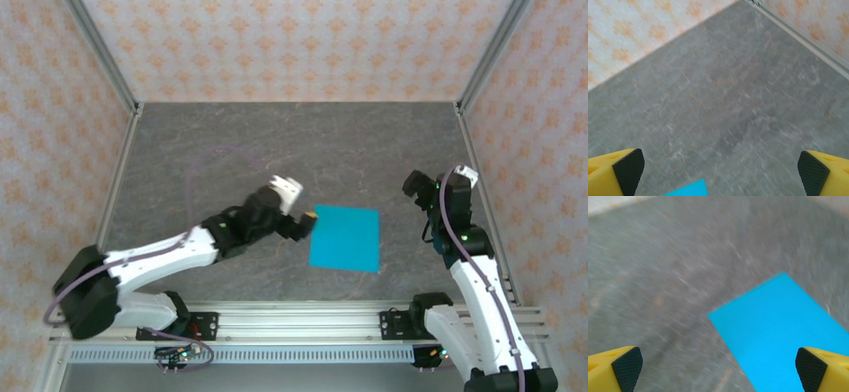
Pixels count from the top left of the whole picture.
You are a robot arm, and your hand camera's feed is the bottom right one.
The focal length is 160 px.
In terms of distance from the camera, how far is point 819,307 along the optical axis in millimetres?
298

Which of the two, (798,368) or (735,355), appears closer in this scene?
(798,368)

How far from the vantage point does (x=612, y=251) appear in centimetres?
35.2

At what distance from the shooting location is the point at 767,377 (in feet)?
0.761

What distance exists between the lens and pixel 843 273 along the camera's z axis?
0.345 metres

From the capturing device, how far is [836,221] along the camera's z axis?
44.6cm

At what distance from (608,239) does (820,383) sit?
45.7cm

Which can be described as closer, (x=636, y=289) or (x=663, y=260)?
(x=636, y=289)

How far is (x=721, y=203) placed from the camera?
0.470m

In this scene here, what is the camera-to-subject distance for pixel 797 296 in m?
0.308

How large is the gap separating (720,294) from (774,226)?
25.9 cm

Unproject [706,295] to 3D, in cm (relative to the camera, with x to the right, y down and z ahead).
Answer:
(-2.0, 0.2, 30.1)

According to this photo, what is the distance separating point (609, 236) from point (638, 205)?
14.1cm

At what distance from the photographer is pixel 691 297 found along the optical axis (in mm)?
298

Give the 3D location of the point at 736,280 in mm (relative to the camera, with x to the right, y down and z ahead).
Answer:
(39, -27, 322)

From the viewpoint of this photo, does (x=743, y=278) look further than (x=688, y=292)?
Yes

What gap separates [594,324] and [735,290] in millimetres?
249
